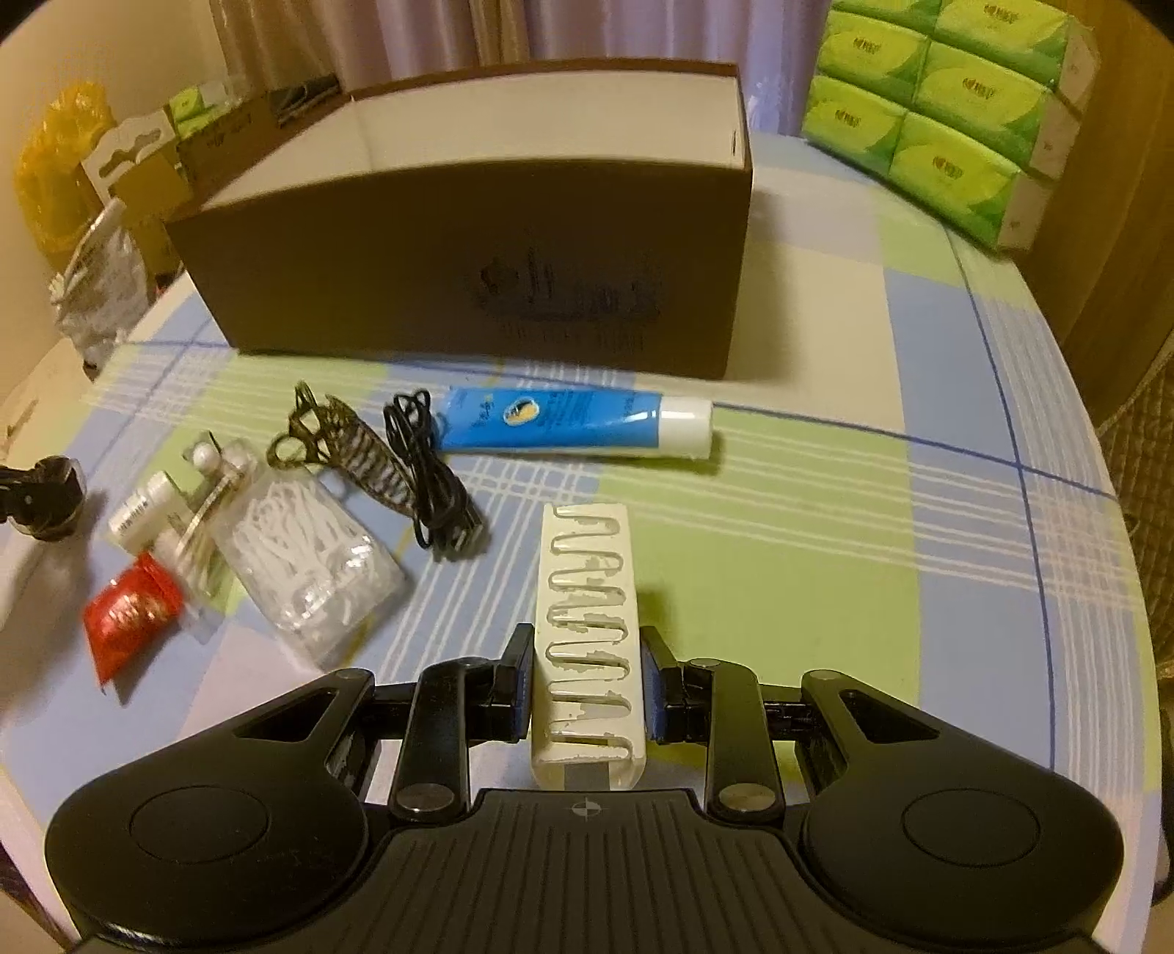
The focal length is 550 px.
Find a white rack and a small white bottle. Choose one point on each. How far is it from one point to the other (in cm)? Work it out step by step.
White rack: pixel (587, 630), depth: about 13.0 cm
Small white bottle: pixel (144, 509), depth: about 22.8 cm
Offset in the image plane: about 24.3 cm
Depth offset = 22.8 - 13.0 = 9.8 cm
Distance = sqrt(offset in the image plane^2 + depth offset^2) = sqrt(24.3^2 + 9.8^2) = 26.2 cm
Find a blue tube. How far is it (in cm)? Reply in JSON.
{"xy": [579, 420], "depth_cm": 24.6}
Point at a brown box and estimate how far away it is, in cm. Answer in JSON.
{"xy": [469, 271], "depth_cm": 24.5}
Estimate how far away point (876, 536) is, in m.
0.221
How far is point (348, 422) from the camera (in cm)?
25.0
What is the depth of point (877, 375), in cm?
27.4
